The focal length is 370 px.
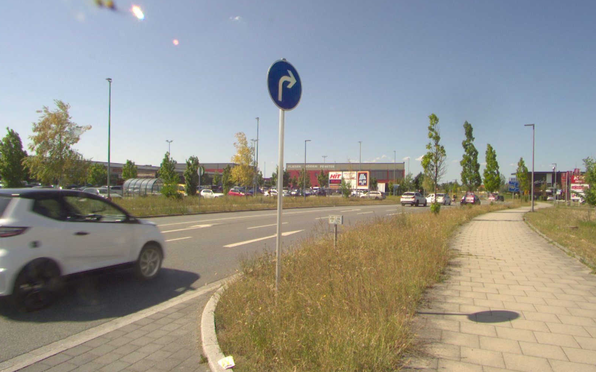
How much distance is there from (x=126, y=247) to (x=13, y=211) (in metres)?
1.95

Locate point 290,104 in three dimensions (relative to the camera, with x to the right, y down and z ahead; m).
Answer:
(-0.09, -0.99, 4.59)

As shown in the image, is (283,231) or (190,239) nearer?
(190,239)

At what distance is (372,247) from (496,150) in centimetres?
3647

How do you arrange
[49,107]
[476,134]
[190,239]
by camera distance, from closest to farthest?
1. [190,239]
2. [49,107]
3. [476,134]

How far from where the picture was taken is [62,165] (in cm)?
2183

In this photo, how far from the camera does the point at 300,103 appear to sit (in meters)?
4.81

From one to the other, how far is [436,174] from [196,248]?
1513 centimetres

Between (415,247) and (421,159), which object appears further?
(421,159)

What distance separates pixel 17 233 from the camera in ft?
14.4

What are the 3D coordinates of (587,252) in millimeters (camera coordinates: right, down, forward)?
(6988, 1531, 8715)

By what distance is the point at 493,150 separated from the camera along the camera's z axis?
38.7m

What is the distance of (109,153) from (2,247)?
1209 inches

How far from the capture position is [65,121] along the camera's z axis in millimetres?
23032

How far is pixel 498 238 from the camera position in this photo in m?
11.7

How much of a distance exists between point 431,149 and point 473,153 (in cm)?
1213

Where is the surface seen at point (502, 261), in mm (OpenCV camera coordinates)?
(4356, 1544, 7721)

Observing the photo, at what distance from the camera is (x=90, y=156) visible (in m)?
23.4

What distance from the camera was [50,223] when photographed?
5.79 meters

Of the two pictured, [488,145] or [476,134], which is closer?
[476,134]

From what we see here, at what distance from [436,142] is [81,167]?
21420mm

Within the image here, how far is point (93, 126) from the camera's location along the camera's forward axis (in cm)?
2347

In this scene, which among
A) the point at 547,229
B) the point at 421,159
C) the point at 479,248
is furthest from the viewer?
the point at 421,159
